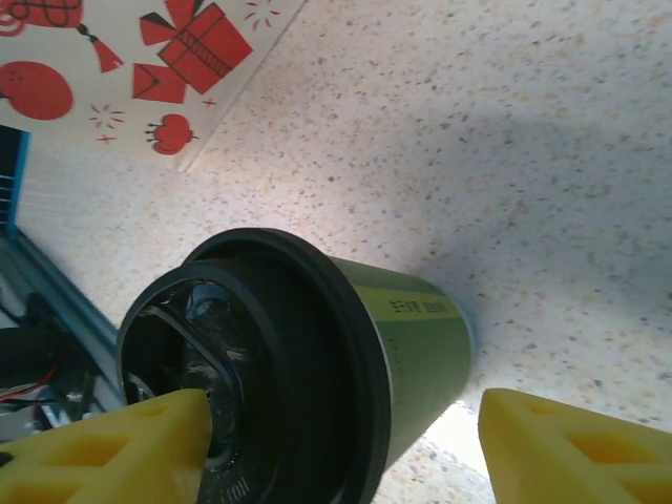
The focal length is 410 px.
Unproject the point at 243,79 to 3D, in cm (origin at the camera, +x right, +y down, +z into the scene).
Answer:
(-6.6, -12.4, 28.6)

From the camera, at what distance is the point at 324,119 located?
243mm

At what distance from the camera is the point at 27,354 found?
418mm

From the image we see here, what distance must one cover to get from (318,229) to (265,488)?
0.547 ft

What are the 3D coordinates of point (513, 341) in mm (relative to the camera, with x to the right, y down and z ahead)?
(74, 36, 172)

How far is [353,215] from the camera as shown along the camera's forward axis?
226 millimetres

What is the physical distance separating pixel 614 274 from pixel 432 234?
76 mm

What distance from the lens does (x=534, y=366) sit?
16.6 cm

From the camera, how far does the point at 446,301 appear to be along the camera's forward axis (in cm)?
17.5

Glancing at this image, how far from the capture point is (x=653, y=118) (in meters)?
0.147

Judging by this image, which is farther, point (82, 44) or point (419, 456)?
point (82, 44)

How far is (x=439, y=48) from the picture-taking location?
20.0 cm

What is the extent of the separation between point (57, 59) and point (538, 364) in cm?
29.0

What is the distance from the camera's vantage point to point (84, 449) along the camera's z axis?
70mm

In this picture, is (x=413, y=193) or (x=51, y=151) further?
(x=51, y=151)

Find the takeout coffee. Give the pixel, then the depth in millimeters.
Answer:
(410, 326), 119 millimeters

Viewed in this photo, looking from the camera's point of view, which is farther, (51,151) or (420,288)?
(51,151)

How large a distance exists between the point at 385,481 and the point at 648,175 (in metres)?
0.176
